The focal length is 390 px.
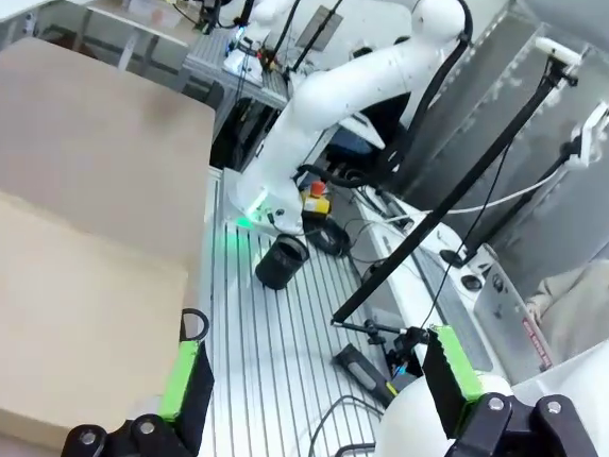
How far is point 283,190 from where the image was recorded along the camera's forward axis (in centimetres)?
97.1

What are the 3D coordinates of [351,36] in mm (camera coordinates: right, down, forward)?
(408, -1662, 3050)

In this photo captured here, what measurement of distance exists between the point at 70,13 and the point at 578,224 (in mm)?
4838

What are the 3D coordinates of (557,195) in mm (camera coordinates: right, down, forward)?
(1549, -220, 2010)

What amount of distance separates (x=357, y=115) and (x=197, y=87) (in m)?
1.492

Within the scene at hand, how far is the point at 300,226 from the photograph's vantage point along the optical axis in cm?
104.2

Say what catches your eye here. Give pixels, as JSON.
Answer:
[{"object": "box lid", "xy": [54, 324]}]

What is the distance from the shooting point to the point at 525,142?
241.7 centimetres

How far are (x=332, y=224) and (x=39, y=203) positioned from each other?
847 millimetres

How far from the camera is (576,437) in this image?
0.070 meters

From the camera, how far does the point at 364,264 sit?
110.1 cm

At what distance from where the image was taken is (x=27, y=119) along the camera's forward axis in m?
0.555

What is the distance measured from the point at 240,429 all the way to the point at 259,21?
190.4 cm

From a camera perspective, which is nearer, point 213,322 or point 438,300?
point 213,322

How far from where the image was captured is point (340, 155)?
2726mm

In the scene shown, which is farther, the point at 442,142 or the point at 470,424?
the point at 442,142

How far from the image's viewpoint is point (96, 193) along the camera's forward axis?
0.544m

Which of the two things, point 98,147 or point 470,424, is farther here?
point 98,147
